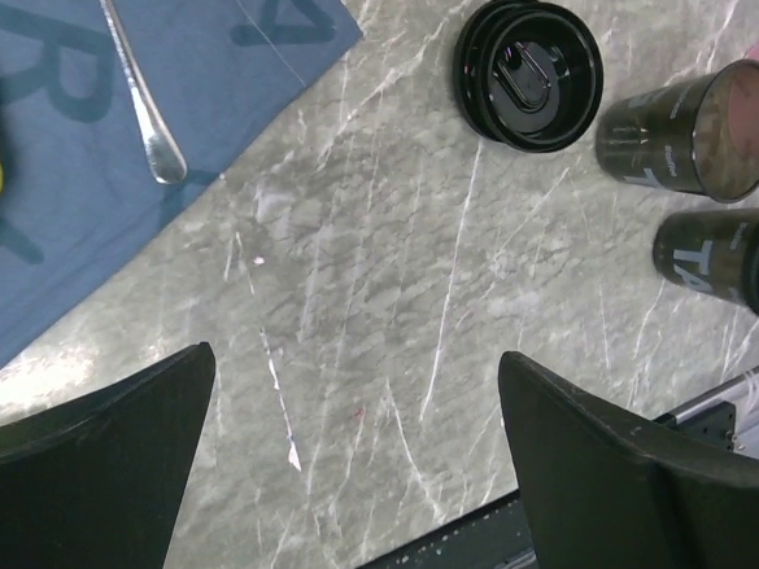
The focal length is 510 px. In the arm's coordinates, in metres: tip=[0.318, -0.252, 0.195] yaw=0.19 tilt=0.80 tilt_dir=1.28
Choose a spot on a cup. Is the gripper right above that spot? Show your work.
Cup: at (703, 136)
Spot straight below the gripper: (240, 275)
Offset right in the picture ≈ 0.271 m
Offset up in the picture ≈ 0.086 m
Picture right, in the arm's axes = (cos(yaw), sin(yaw)) = (cos(0.19), sin(0.19)) = (0.982, 0.189)
Picture up, in the arm's axes = (-sin(yaw), cos(yaw)) = (-0.189, 0.982)
Move = offset right × picture right + offset up × picture up = 0.271 × (0.982, 0.189) + 0.086 × (-0.189, 0.982) = (0.250, 0.136) m
New position = tip + move = (0.318, -0.252) + (0.250, 0.136) = (0.568, -0.116) m
Distance to move = √(0.250² + 0.136²) = 0.285 m
Lined up (within 0.02 m)? 0.285 ≥ 0.02, so no
